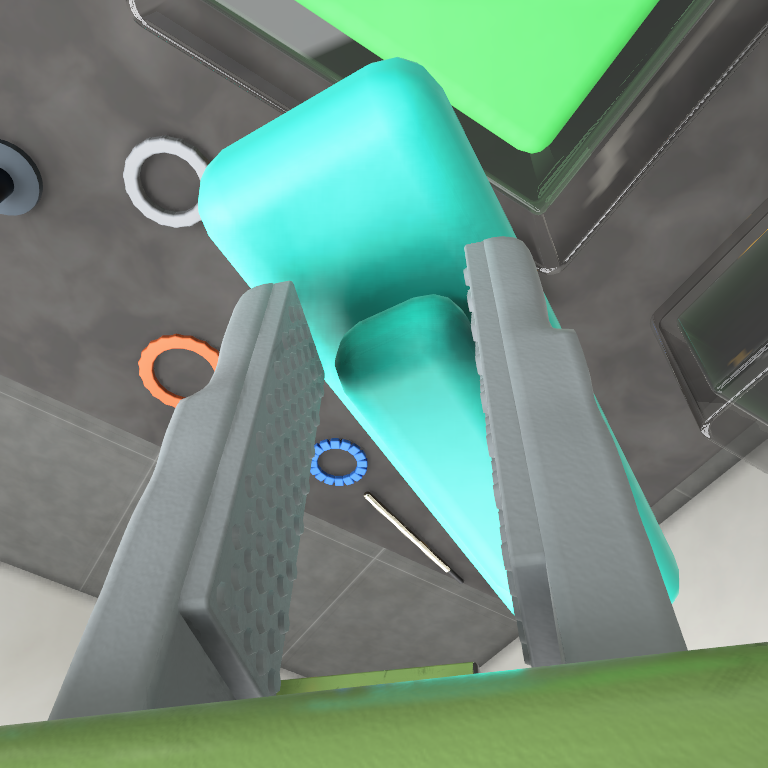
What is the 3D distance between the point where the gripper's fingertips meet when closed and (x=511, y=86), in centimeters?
27.7

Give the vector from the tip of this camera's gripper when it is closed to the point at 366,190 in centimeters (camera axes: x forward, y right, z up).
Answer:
(-1.7, -0.5, 1.3)

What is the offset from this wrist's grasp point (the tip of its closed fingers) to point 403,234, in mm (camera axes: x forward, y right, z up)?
(-11, 2, 7)

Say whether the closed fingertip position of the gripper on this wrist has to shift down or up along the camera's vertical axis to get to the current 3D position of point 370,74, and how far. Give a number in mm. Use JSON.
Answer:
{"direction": "up", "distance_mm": 32}

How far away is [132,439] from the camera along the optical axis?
1653 millimetres

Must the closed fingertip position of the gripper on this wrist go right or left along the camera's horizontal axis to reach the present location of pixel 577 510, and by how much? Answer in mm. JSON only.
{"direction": "right", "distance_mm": 18}

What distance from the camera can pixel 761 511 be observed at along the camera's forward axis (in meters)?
1.492

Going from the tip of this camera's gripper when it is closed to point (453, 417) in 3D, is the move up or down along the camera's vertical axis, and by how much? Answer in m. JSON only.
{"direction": "down", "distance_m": 0.027}

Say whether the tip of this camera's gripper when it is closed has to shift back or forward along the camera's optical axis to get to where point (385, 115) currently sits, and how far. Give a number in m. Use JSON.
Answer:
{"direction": "back", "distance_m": 0.024}

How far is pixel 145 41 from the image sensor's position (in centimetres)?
44.3

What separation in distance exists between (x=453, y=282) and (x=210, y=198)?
0.158 feet

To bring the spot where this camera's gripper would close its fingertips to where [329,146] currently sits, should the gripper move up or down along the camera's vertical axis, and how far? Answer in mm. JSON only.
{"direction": "up", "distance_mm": 20}

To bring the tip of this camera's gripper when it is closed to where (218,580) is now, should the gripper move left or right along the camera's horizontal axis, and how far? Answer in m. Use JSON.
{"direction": "left", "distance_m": 0.019}

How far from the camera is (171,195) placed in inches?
19.70

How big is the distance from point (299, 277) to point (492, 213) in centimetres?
3.9

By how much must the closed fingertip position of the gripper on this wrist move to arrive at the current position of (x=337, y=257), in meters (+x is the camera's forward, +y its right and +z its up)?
(-0.008, -0.010, 0.003)

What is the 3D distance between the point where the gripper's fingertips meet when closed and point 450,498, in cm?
4.8

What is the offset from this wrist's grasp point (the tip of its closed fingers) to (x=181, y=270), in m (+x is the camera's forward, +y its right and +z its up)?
(0.390, -0.151, 0.063)

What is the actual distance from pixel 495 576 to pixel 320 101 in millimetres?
115

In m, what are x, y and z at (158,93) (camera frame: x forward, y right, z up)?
(0.461, -0.143, 0.185)
